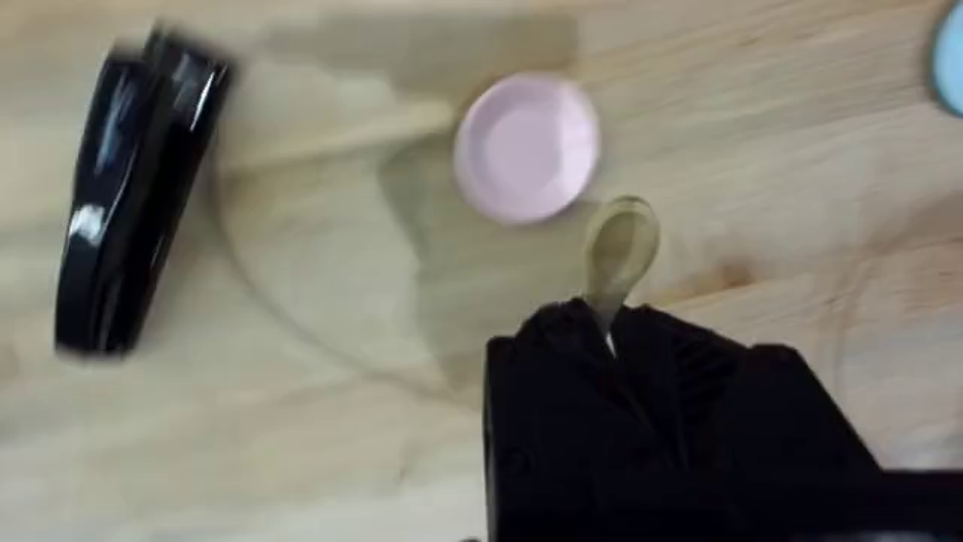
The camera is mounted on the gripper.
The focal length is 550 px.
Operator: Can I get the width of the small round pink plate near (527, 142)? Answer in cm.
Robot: 8.2 cm.
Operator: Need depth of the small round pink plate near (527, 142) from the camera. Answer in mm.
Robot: 316 mm.
